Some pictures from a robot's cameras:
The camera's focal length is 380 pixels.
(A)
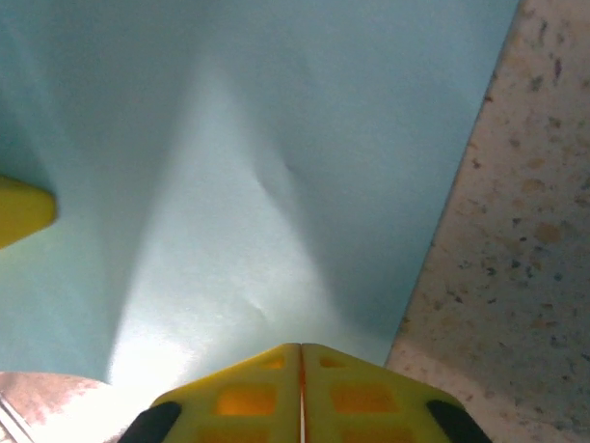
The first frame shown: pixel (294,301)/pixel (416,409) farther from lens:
pixel (294,301)
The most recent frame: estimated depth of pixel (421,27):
8 cm
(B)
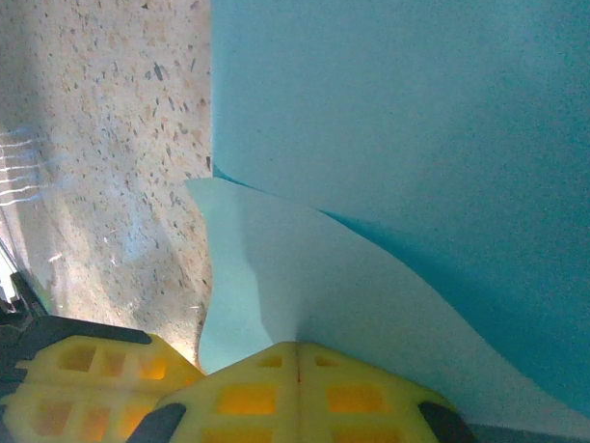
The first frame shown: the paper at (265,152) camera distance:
11 cm
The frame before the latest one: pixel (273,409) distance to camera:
6 cm
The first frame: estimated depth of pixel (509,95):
7 cm
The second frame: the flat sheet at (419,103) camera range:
5 cm
